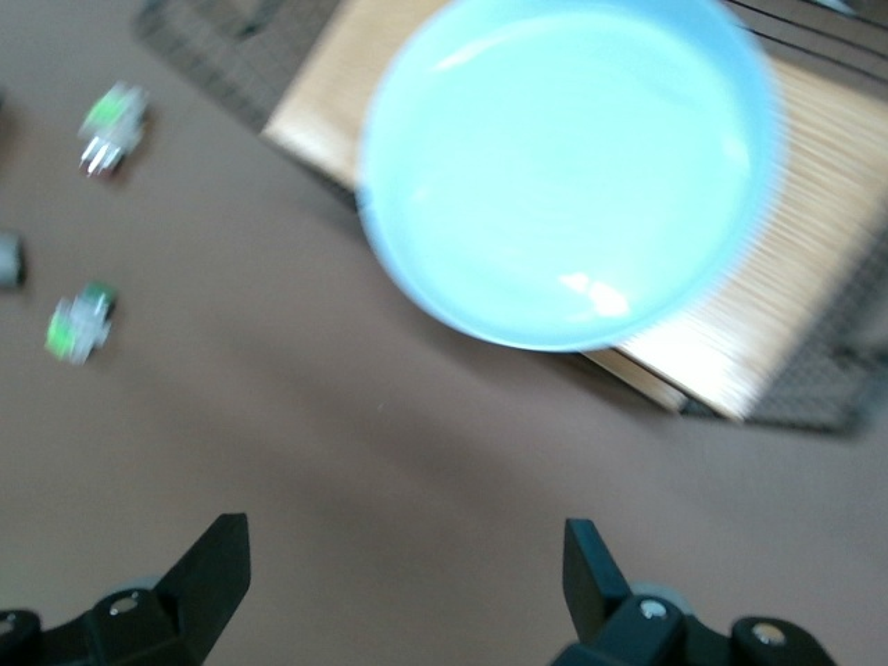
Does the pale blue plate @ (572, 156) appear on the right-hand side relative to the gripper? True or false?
True
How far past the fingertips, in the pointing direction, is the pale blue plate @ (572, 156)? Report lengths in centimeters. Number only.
10.9
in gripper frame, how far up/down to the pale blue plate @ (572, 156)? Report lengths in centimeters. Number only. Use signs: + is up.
13.4
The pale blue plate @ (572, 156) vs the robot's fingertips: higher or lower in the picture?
Higher
